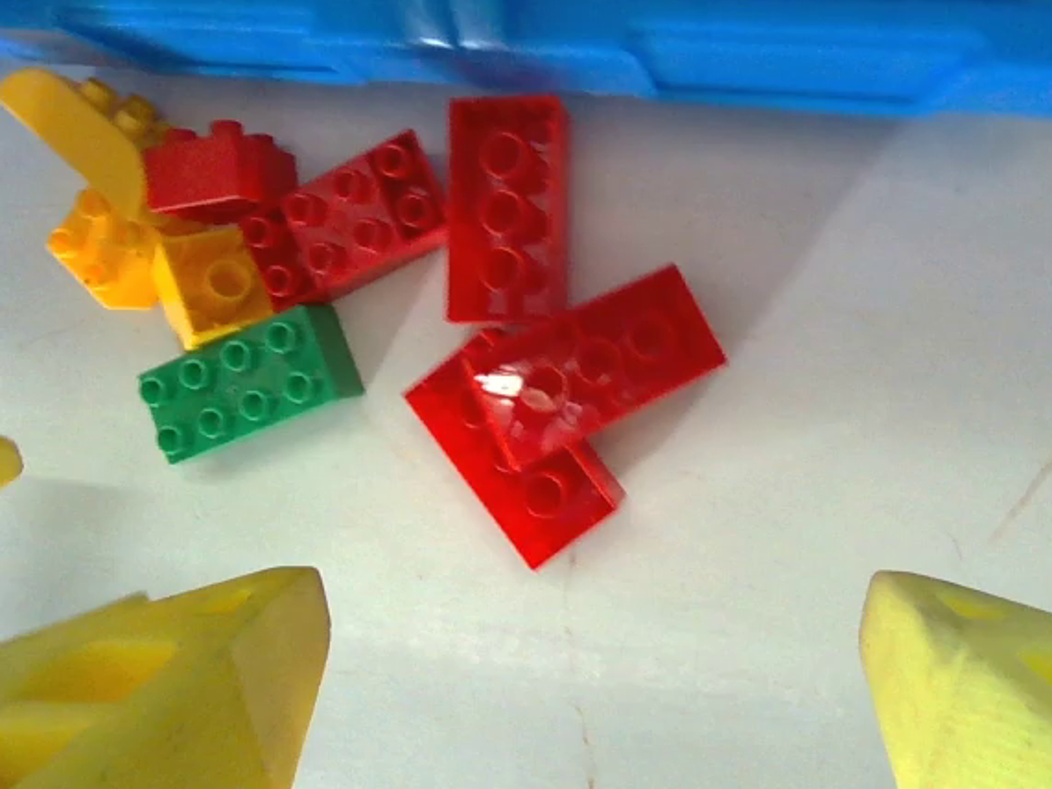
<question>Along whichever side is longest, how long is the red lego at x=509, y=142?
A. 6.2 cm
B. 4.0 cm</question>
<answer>A</answer>
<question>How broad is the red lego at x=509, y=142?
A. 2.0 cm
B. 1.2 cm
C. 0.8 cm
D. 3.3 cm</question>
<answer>D</answer>
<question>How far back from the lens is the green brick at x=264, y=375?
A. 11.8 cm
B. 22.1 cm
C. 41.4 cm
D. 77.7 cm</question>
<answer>B</answer>
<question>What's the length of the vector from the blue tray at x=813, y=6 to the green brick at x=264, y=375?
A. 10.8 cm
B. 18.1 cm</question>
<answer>B</answer>
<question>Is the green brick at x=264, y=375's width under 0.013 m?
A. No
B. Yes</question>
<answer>A</answer>
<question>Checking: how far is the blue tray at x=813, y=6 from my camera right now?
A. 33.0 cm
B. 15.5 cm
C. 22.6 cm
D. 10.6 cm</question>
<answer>B</answer>
